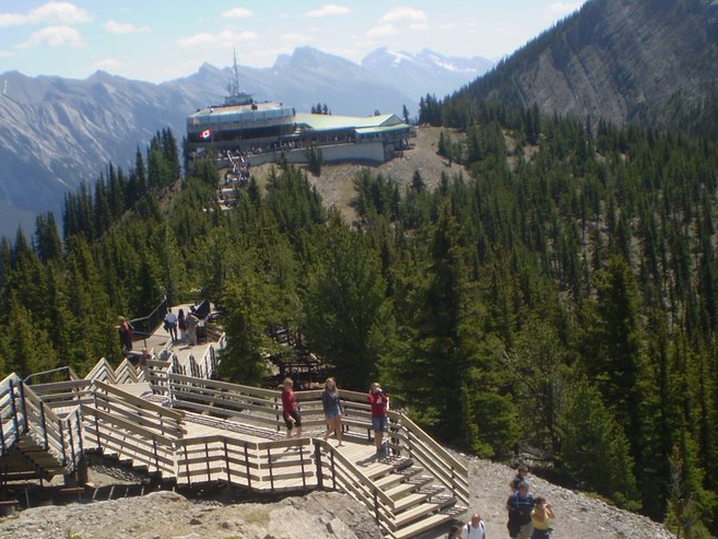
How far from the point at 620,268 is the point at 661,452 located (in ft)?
31.5

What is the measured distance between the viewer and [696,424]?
51156mm

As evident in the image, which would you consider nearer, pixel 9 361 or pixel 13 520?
pixel 13 520

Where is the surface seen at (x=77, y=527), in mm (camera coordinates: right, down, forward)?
(-5146, 4709, 15683)

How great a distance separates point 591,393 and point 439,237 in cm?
966

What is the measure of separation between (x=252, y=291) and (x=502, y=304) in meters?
27.2

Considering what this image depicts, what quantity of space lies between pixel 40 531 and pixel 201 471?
13.5 ft

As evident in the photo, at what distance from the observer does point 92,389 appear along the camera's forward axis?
2388cm

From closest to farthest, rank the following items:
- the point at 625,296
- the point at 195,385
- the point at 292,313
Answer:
the point at 195,385
the point at 625,296
the point at 292,313

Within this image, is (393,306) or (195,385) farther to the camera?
(393,306)

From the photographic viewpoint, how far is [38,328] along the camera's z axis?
6507cm

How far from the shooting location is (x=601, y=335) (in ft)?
132

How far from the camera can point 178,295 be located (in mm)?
65091

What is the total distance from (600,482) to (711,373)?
104ft

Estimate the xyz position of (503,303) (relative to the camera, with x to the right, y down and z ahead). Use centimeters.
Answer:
(1038, 247, 6358)

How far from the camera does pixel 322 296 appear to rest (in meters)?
41.6

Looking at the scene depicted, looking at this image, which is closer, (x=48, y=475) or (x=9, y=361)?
(x=48, y=475)

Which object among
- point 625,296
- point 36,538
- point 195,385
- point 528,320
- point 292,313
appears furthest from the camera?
point 528,320

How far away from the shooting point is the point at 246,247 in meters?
71.2

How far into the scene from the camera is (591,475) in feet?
116

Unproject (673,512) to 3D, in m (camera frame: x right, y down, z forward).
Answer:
(9.61, 7.43, 26.93)

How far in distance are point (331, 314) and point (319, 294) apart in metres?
1.21

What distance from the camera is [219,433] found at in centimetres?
2201
